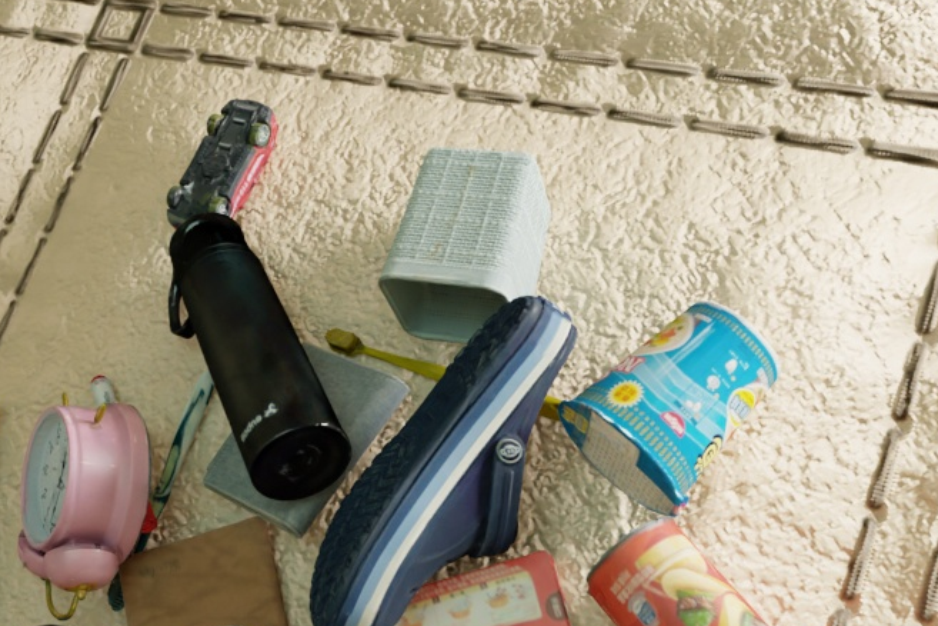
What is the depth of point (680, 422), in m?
0.762
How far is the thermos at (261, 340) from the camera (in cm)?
91.8
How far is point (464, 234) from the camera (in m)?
0.852
